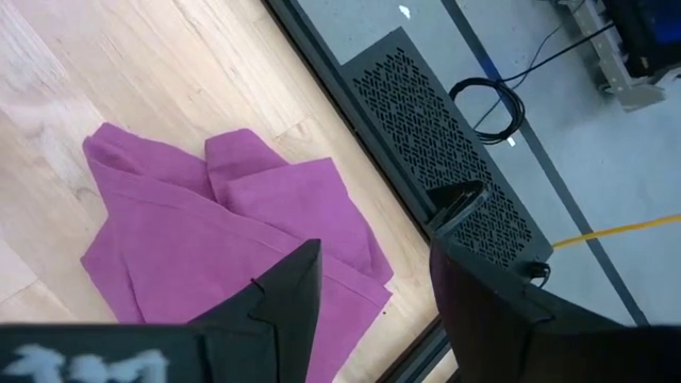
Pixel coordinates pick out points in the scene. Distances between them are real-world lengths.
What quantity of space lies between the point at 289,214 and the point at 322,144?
8.0 cm

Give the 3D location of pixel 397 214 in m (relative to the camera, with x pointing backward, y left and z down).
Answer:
(-0.321, -0.051, 0.019)

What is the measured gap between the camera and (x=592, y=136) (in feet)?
5.473

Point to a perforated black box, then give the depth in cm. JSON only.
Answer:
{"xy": [448, 139], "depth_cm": 68.7}

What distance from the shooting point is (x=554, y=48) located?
1636mm

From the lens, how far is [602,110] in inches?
67.55

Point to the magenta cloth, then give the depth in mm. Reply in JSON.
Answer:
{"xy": [225, 229], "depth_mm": 238}

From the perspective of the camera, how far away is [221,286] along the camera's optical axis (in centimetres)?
24.1

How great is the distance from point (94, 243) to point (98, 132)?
0.256 feet

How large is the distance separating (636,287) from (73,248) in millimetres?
2229

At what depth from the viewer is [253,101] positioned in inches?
11.29

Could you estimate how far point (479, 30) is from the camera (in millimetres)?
1486

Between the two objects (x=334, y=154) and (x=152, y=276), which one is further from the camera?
(x=334, y=154)

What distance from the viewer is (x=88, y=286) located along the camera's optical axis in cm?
23.5

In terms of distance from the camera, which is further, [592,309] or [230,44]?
[592,309]

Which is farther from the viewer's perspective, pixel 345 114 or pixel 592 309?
pixel 592 309

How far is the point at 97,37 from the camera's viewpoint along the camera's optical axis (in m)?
0.251

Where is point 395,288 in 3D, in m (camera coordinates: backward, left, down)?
(-0.314, -0.048, 0.086)

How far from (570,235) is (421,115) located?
1306 mm
